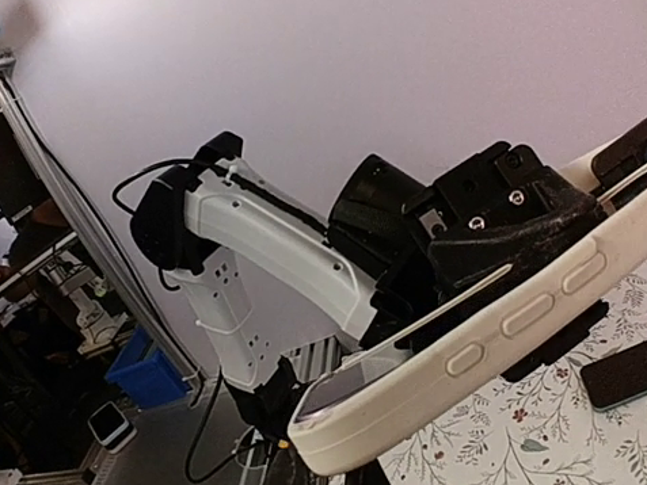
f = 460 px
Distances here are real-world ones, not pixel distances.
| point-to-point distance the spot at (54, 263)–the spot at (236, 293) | 62.0 cm. |
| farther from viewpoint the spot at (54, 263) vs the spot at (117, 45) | The spot at (54, 263). |
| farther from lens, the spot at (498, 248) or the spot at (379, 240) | The spot at (379, 240). |
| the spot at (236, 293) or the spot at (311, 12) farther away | The spot at (311, 12). |
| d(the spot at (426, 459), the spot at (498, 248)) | 42.8 cm. |
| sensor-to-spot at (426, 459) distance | 49.5 cm. |
